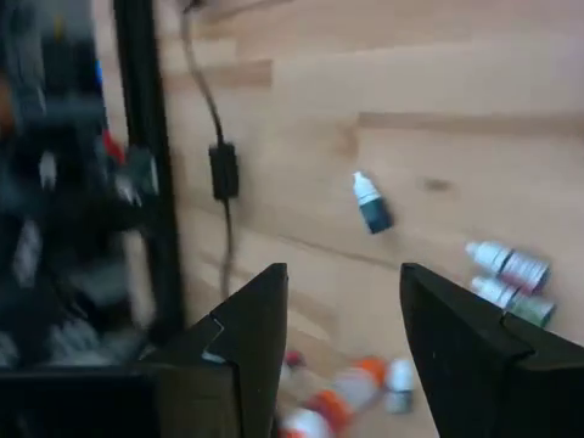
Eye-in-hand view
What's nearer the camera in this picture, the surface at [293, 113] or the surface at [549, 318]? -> surface at [549, 318]
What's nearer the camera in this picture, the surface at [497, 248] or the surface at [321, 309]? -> surface at [497, 248]
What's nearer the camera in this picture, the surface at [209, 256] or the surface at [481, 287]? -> surface at [481, 287]
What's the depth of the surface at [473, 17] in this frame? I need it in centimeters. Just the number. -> 22.7
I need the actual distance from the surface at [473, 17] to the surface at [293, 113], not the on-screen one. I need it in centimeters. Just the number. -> 16.4
